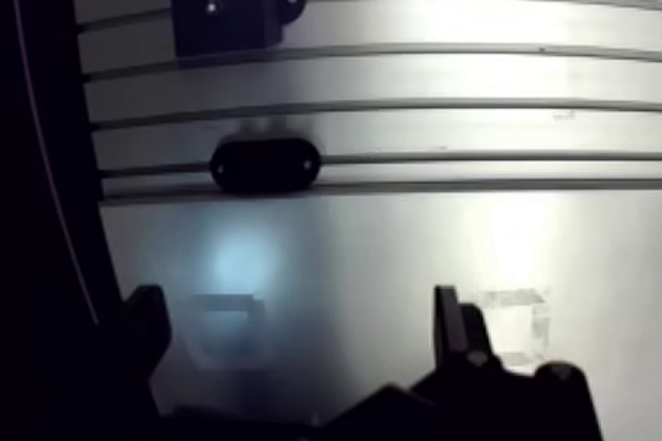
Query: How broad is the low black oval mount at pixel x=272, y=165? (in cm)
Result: approx. 4.8 cm
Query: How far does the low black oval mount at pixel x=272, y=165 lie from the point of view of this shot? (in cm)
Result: approx. 49.5 cm
